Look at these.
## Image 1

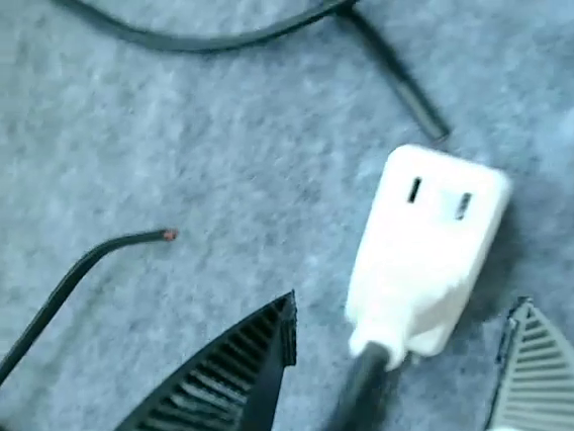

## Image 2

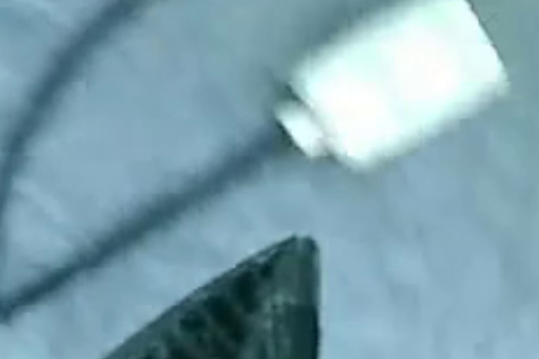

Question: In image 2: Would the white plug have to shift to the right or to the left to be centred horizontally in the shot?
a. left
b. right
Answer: a

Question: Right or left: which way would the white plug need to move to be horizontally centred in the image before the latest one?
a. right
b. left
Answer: b

